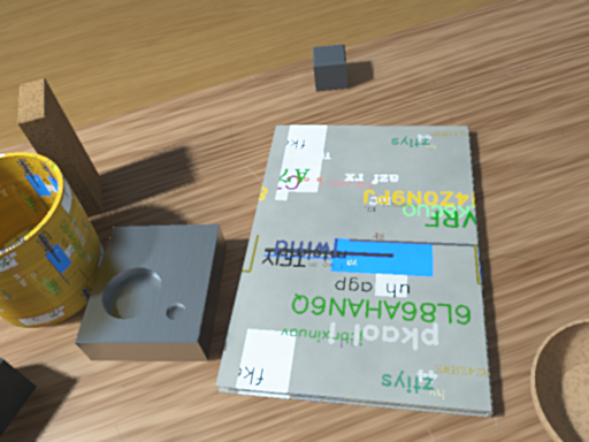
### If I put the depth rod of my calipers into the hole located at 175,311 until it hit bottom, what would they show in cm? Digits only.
0.4

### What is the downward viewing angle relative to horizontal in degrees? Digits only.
50

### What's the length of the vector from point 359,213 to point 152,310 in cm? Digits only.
15.0

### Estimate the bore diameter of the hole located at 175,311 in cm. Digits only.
1.1

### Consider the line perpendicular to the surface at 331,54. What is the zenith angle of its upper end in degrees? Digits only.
0

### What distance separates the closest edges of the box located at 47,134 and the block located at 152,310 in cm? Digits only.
4.2

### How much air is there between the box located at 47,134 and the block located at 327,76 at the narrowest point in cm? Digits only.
19.5

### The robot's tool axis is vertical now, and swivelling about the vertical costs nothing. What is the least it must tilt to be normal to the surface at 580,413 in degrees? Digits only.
0

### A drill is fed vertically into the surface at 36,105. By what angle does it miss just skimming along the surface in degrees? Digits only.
90

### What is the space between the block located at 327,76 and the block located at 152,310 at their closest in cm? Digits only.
17.4

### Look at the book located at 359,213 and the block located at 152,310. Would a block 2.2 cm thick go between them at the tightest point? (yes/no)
no

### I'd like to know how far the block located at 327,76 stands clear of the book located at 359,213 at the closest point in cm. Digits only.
5.3

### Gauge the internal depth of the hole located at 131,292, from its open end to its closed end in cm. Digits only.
0.8

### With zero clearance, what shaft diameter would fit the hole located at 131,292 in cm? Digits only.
3.7

